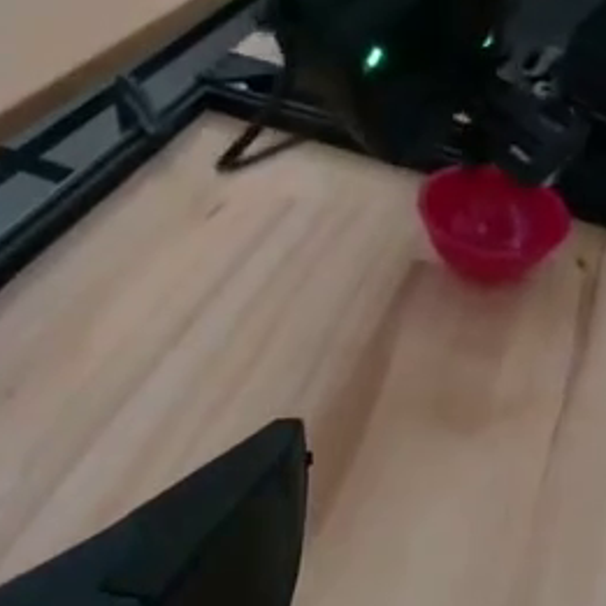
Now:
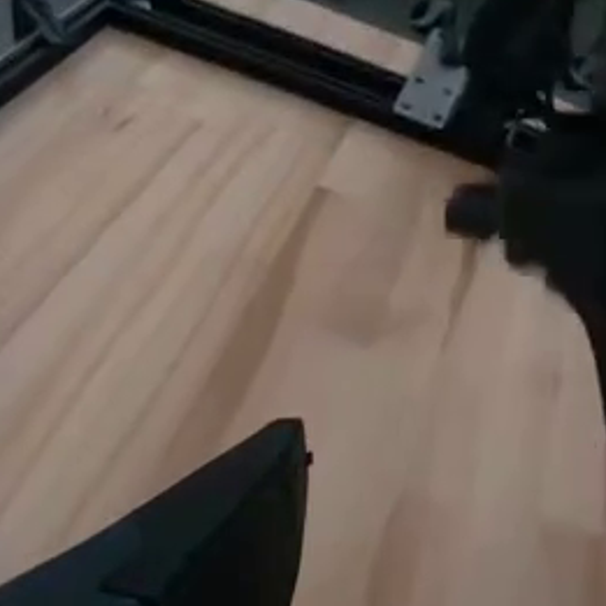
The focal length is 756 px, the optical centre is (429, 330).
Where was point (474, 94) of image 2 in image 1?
[581, 145]
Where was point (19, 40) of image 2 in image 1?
[123, 132]
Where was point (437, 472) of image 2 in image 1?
[551, 588]
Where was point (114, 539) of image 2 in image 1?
on the gripper
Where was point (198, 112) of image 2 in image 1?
[292, 190]
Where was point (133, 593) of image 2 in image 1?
on the gripper
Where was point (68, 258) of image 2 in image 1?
[155, 355]
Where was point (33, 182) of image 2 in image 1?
[126, 275]
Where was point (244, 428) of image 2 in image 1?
[332, 539]
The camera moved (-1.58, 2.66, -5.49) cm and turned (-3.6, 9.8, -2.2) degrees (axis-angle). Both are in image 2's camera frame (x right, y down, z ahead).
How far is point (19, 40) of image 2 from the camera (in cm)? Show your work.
Match in image 1: (123, 132)
Lens distortion: small
Without the rotation = (123, 132) rotated by (3.6, -9.8, 2.2) degrees = (-39, 44)
Disparity in x = -39 - 19 = -58 px
Pixels from centre = -39 - 429 = -468 px
Depth = (focal length * move right - pixels from centre * move ahead) / disparity = (756 * (-1.58) - (-468) * (-5.49)) / (-58) = (-1194.48 - 2569.32) / (-58) = -3763.8 / (-58) = 64.9 cm
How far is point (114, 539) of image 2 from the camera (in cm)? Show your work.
Match in image 1: it moves with the camera, so can't triangulate
Depth ≈ 6.9 cm
